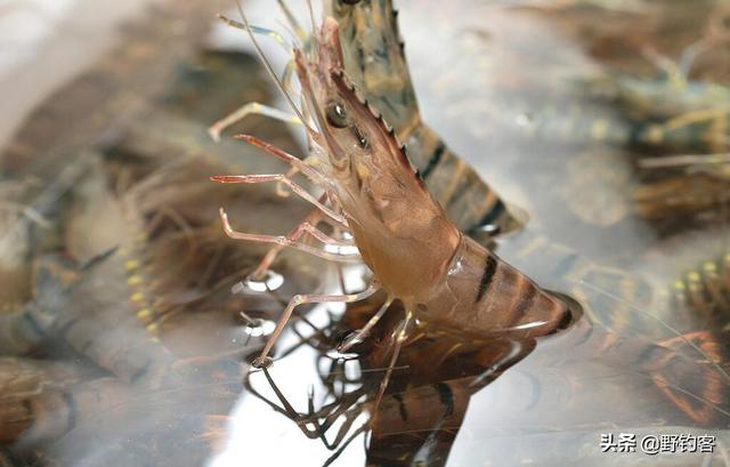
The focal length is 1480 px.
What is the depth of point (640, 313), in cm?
42.9
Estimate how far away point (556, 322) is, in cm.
41.5
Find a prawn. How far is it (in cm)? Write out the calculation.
Position in the image: (394, 220)
Endpoints: (243, 18), (507, 337)
Size in the image = √((507 − 243)² + (337 − 18)²) = 414 px
True size ≈ 11.0 cm
Depth = focal length × true size ÷ size in the image = 1480 × 11.0 ÷ 414 = 39.3 cm
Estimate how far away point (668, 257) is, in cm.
46.1
